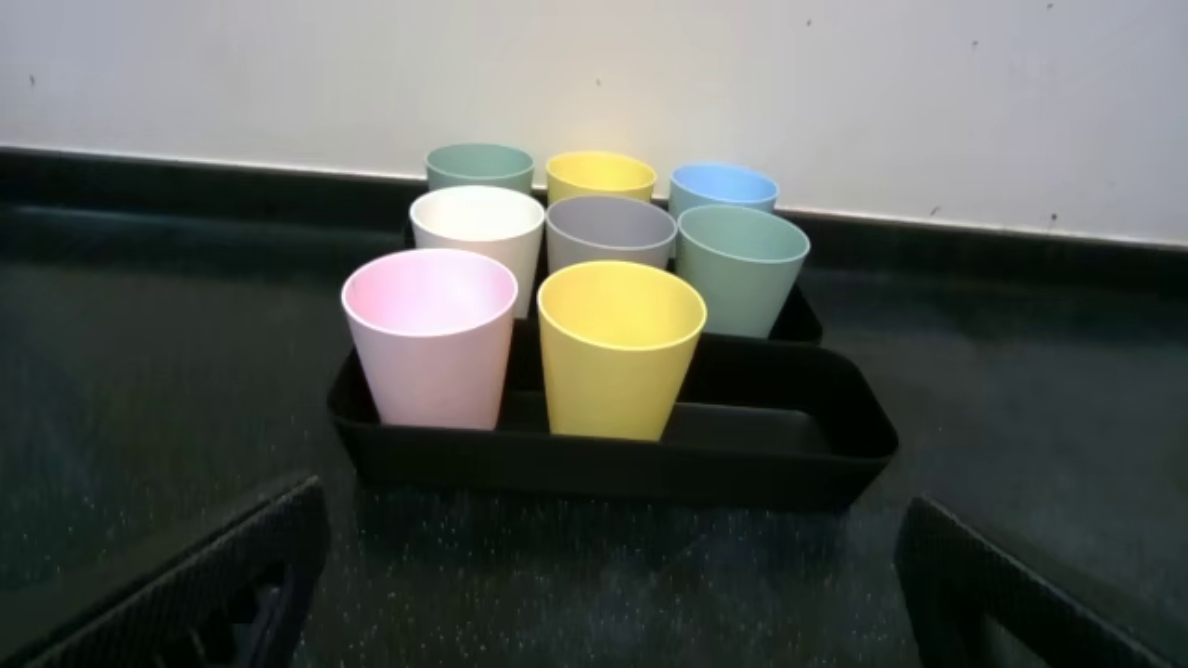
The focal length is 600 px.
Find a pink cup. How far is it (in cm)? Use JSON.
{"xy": [427, 297], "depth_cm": 29.5}
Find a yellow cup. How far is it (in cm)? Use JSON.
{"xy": [620, 308], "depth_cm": 29.6}
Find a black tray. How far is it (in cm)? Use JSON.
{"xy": [802, 405], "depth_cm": 33.6}
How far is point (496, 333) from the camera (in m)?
0.26
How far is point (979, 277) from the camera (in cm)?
50.1
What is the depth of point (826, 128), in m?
0.45
